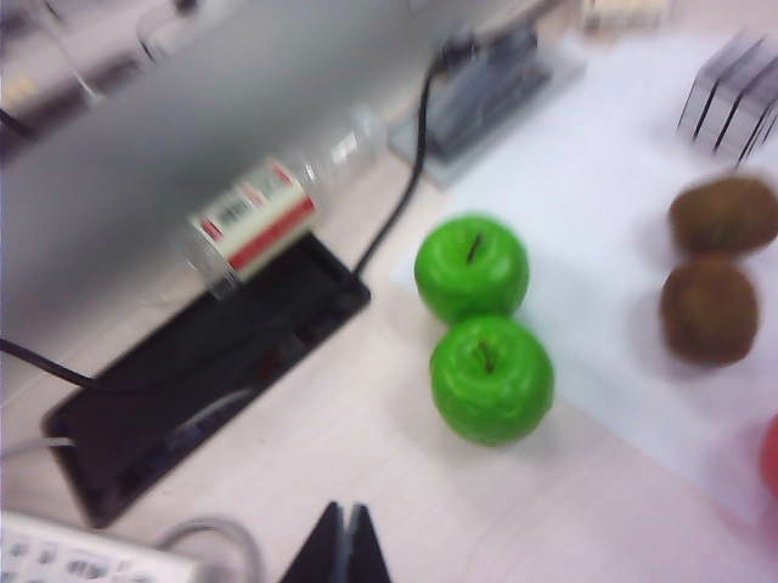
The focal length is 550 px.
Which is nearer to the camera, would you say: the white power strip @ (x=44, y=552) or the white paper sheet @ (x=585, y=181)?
The white power strip.

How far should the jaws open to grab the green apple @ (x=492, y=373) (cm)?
7.4 centimeters.

